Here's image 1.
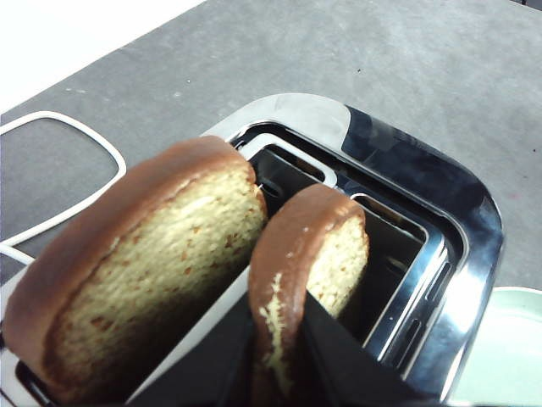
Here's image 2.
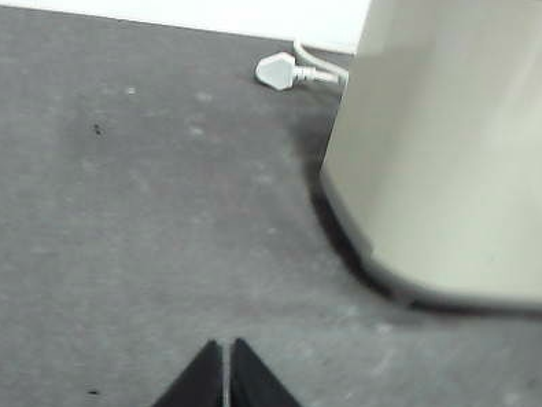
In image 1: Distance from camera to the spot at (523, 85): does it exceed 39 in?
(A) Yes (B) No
(B)
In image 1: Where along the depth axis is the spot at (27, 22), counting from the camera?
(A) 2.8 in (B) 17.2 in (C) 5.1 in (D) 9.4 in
(B)
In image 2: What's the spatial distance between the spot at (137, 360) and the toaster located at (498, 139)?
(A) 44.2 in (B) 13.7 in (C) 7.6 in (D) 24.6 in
(C)
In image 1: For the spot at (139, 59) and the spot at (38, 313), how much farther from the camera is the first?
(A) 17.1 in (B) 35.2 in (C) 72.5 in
(A)
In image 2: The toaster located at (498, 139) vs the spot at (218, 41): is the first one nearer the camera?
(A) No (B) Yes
(B)
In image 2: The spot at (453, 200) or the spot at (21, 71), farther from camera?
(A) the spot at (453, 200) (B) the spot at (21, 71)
(B)
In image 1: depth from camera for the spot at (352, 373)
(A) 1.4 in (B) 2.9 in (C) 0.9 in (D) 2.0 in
(B)
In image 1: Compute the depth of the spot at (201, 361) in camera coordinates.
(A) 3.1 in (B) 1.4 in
(A)
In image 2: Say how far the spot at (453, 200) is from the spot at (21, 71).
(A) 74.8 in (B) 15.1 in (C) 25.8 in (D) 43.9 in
(B)
